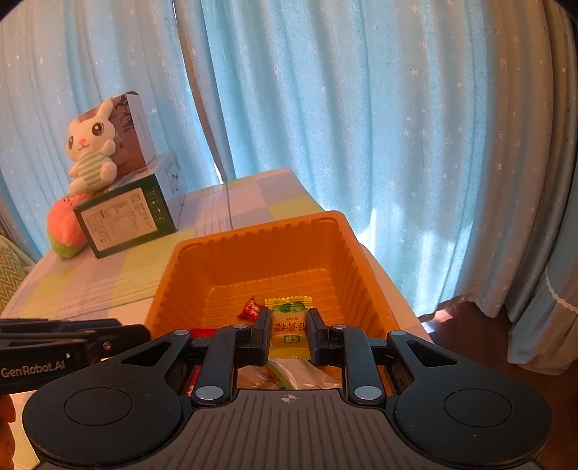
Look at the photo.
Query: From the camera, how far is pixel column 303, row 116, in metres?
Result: Looks like 0.676 m.
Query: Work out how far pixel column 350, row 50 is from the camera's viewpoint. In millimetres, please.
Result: It's about 528 mm away.
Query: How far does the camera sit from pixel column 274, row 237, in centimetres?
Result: 33.2 cm from the camera.
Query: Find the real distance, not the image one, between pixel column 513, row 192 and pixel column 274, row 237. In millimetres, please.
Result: Close to 928 mm.
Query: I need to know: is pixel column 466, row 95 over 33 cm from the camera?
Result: Yes.
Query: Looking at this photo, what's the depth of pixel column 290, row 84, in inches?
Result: 24.1 in or so.
